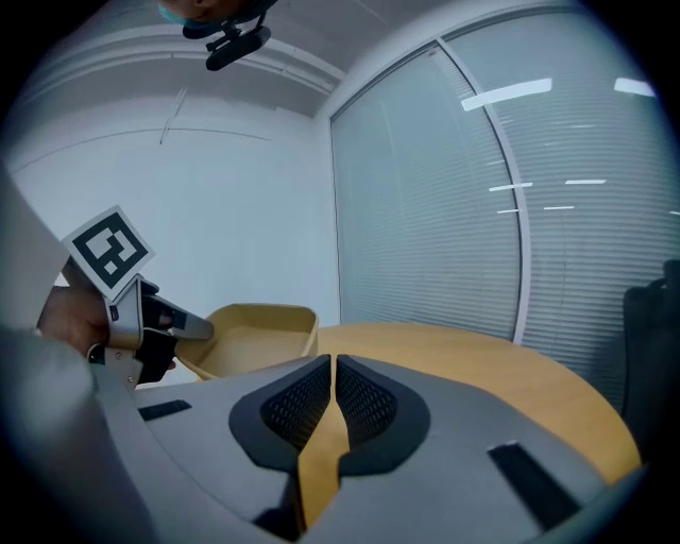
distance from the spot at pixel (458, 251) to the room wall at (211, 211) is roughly 1.316 meters
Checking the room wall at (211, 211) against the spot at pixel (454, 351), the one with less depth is the spot at pixel (454, 351).
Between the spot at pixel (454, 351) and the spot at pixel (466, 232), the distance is 0.454 meters.
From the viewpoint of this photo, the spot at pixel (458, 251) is 0.567 meters away.
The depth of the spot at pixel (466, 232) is 0.534 meters.
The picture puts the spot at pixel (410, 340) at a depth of 0.478 meters.
